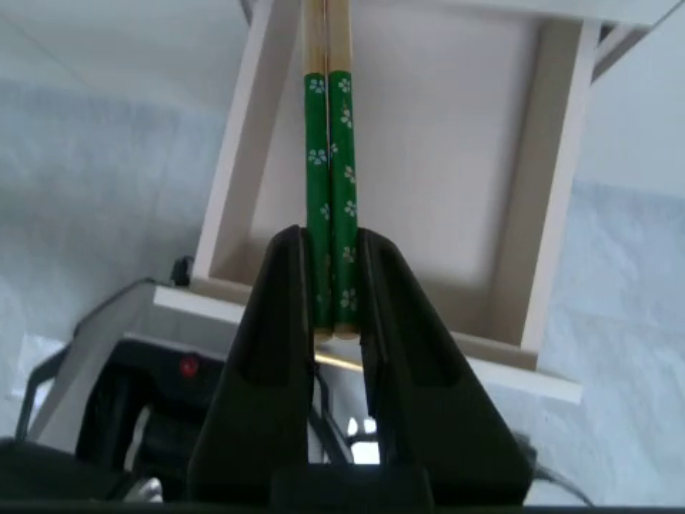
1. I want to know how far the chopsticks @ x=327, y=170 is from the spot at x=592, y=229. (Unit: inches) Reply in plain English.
Around 37.1 inches.
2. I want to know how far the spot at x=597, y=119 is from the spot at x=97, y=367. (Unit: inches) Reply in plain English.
Around 30.9 inches.
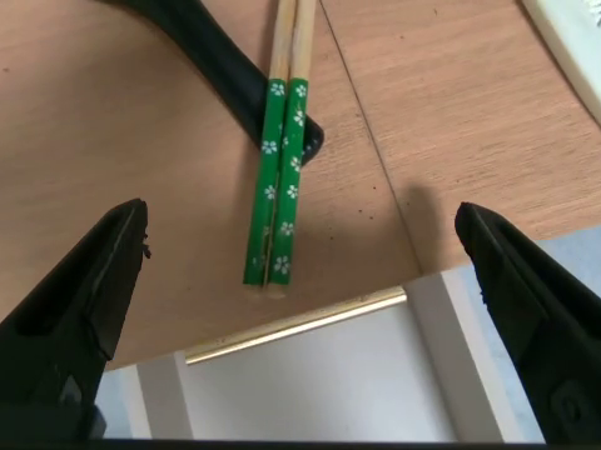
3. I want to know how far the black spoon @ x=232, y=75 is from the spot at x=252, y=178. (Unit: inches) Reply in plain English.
Around 1.6 inches.
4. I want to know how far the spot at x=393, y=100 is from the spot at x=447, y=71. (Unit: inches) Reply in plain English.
Around 1.0 inches.
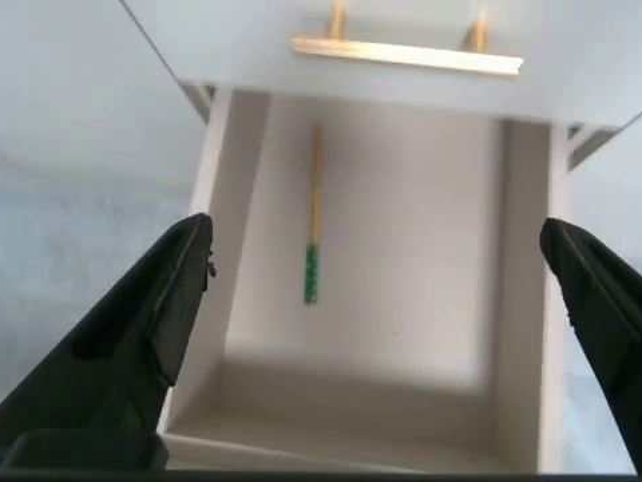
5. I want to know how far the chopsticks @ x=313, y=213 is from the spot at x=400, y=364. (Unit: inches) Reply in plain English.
Around 8.0 inches.
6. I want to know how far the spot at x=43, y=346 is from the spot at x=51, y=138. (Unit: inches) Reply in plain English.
Around 23.7 inches.
